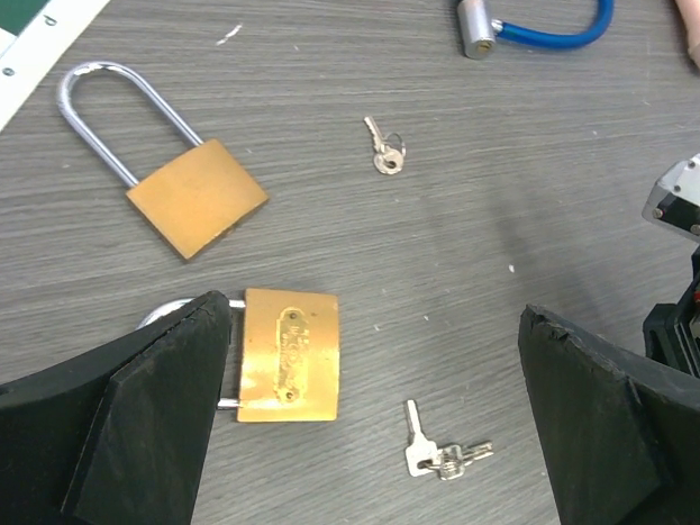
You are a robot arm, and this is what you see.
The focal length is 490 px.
If someone crossed the padlock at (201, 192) over to the gripper's opposite side, would it move left or right as seen by the camera?
(1) left
(2) right
(2) right
To carry something from the key at (423, 449) over to the padlock, which direction in the camera image does the arm travel, right or left?
(1) left
(2) right
(1) left
Suppose the image is rotated 180 degrees. Which of the key at (423, 449) or the padlock would end up nearer the top edge?
(1) the padlock
(2) the key
(2) the key
Which of the key at (423, 449) or the padlock survives longer if the picture is cropped upward from its bottom?
(1) the key
(2) the padlock
(2) the padlock
